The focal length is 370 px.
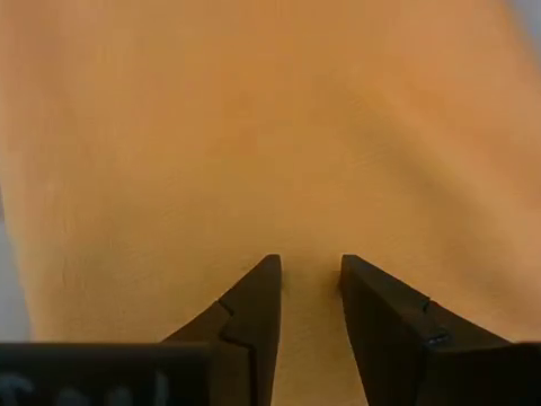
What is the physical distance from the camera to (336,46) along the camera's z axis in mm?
135

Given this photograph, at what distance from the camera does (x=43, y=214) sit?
0.109m

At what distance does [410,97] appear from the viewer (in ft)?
0.439

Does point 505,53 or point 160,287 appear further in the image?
point 505,53

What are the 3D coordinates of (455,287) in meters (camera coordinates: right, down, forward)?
(0.061, 0.028, 0.119)

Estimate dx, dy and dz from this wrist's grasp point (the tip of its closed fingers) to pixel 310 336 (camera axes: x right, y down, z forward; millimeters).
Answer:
(0, 21, 1)

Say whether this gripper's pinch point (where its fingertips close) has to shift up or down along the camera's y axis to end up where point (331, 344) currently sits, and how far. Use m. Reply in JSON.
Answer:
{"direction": "down", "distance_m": 0.024}

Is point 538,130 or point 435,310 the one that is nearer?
point 435,310

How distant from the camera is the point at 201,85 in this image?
0.414 feet

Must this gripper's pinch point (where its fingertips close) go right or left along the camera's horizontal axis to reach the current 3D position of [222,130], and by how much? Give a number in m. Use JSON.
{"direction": "left", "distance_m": 0.028}

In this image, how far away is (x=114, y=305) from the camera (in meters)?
0.107

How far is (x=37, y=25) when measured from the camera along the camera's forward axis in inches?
5.03

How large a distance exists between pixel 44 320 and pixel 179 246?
4.3cm

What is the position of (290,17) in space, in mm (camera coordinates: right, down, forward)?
(7, -69, 135)

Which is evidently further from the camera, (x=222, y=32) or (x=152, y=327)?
(x=222, y=32)

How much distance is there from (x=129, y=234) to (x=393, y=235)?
0.277 ft

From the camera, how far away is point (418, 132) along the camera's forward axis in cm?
13.0

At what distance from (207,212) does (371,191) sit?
55 millimetres

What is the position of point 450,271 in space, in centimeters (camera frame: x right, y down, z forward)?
(6.0, 2.3, 12.0)

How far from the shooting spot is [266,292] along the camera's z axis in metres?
0.078

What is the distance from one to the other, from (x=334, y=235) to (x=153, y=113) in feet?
0.235

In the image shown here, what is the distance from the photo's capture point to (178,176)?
11.7 cm

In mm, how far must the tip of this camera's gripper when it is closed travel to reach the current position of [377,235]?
27

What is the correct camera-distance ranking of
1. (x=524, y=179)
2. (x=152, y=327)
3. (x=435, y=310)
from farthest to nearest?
(x=524, y=179), (x=152, y=327), (x=435, y=310)

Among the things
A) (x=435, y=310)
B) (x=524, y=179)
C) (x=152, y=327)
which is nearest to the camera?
(x=435, y=310)

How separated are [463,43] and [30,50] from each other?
15.9cm

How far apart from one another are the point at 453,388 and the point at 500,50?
144 millimetres
